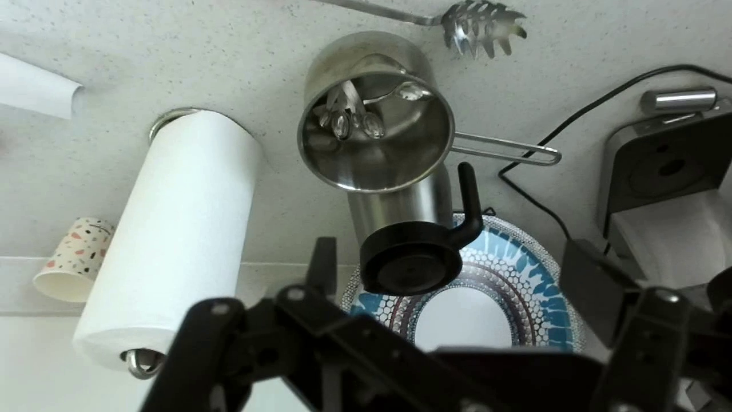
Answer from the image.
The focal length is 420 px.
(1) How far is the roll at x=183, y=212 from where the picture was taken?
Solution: 43.8 centimeters
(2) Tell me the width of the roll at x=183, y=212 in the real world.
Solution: 13.3 centimeters
